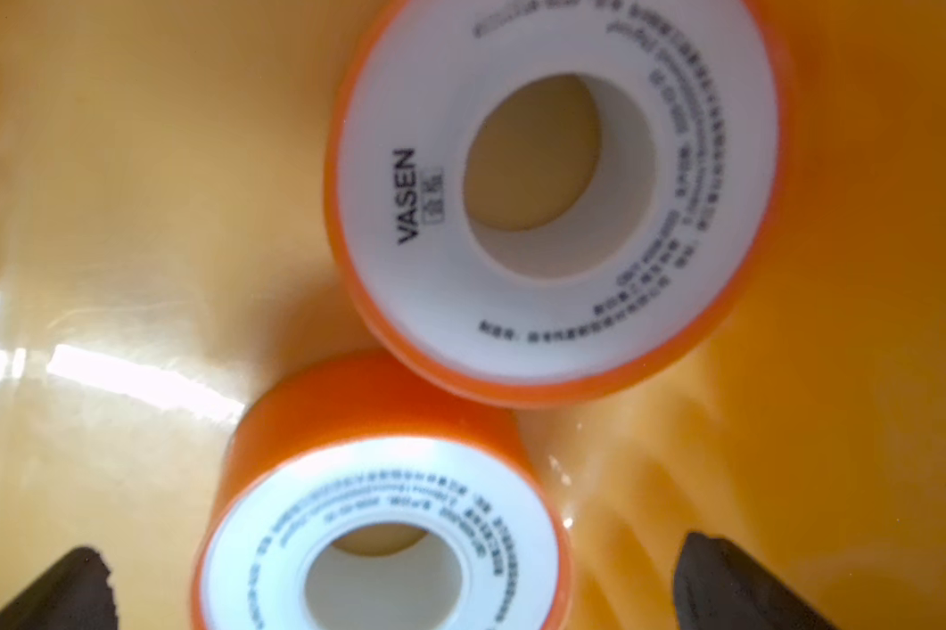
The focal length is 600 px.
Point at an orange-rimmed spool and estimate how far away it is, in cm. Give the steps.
Location: (539, 315)
Edges: (357, 57), (753, 255)
Size in pixels = √((753 - 357)² + (255 - 57)²) = 443 px
Physical size ≈ 7.6 cm
Distance from the camera = focal length × physical size / size in pixels = 600 × 7.6 / 443 = 10.3 cm
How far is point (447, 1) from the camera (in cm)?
9.0
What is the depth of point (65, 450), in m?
0.13
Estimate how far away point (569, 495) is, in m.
0.14
